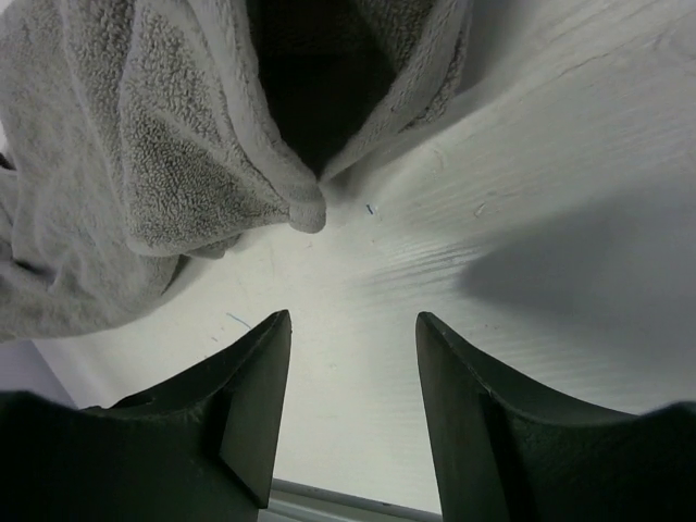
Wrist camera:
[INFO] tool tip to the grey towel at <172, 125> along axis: 2.7 cm
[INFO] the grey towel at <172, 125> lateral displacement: 5.1 cm left
